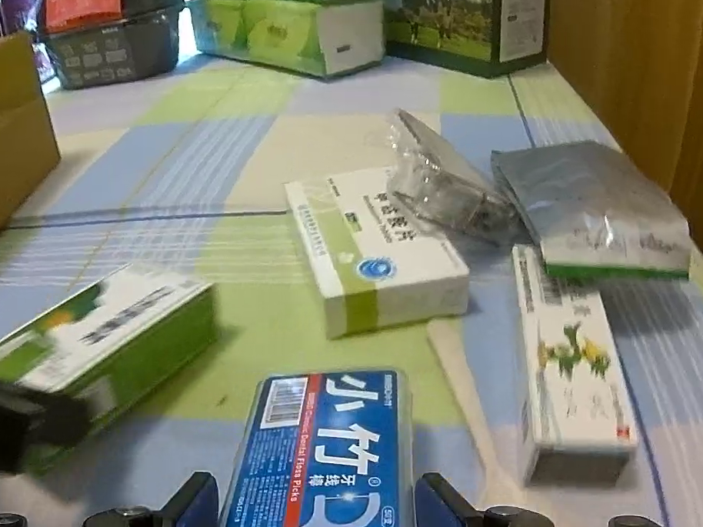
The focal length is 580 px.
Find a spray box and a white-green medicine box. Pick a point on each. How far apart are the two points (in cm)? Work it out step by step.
Spray box: at (114, 340), depth ~ 21.8 cm
White-green medicine box: at (379, 271), depth ~ 26.6 cm
Gap in the image plane ~ 11.4 cm
Depth gap = 26.6 - 21.8 = 4.8 cm
Distance = sqrt(gap in the image plane**2 + depth gap**2) = sqrt(11.4**2 + 4.8**2) = 12.4 cm
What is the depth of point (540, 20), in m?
0.54
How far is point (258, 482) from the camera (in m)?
0.14
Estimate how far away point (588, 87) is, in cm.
68.1
